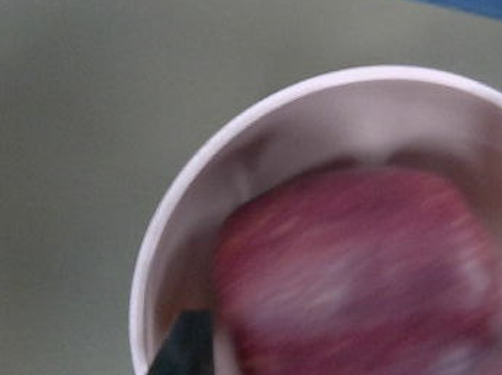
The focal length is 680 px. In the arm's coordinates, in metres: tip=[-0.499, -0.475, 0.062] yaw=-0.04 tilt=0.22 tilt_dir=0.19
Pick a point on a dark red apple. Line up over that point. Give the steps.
Dark red apple: at (363, 300)
Where the gripper would land: (386, 338)
Offset right in the picture ≈ -0.005 m
Offset up in the picture ≈ 0.010 m
Picture right, in the arm's axes = (cos(yaw), sin(yaw)) = (cos(-0.04), sin(-0.04)) = (0.999, -0.040)
Picture up, in the arm's axes = (-sin(yaw), cos(yaw)) = (0.040, 0.999)
Move = offset right · picture right + offset up · picture up = -0.005 · (0.999, -0.040) + 0.010 · (0.040, 0.999) = (-0.005, 0.010) m
Target = tip + move = (-0.499, -0.475) + (-0.005, 0.010) = (-0.504, -0.465) m
Distance to move = √((-0.005)² + 0.010²) = 0.011 m
Lined up already (within 0.02 m)? 0.011 < 0.02, so yes
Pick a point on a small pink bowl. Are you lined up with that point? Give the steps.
Small pink bowl: at (415, 117)
Where the gripper would land: (386, 338)
Offset right in the picture ≈ 0.016 m
Offset up in the picture ≈ 0.050 m
Picture right, in the arm's axes = (cos(yaw), sin(yaw)) = (cos(-0.04), sin(-0.04)) = (0.999, -0.040)
Picture up, in the arm's axes = (-sin(yaw), cos(yaw)) = (0.040, 0.999)
Move = offset right · picture right + offset up · picture up = 0.016 · (0.999, -0.040) + 0.050 · (0.040, 0.999) = (0.018, 0.049) m
Target = tip + move = (-0.499, -0.475) + (0.018, 0.049) = (-0.481, -0.426) m
Distance to move = √(0.018² + 0.049²) = 0.052 m
Lined up (within 0.02 m)? 0.052 ≥ 0.02, so no
